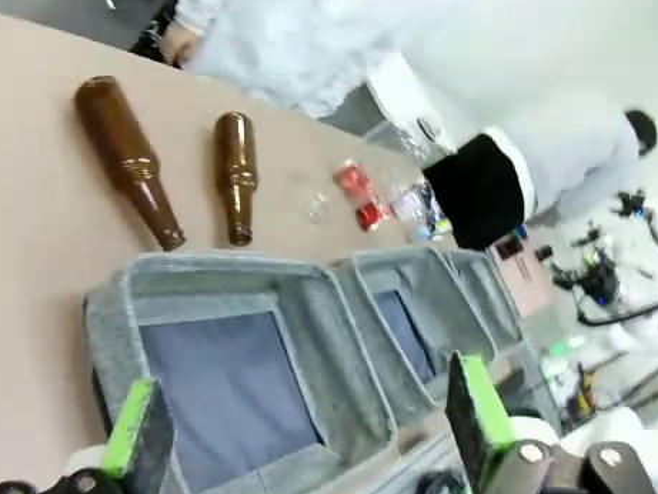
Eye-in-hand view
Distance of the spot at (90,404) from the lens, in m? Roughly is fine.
0.36
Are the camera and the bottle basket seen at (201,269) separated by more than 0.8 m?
no
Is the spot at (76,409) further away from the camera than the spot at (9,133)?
no
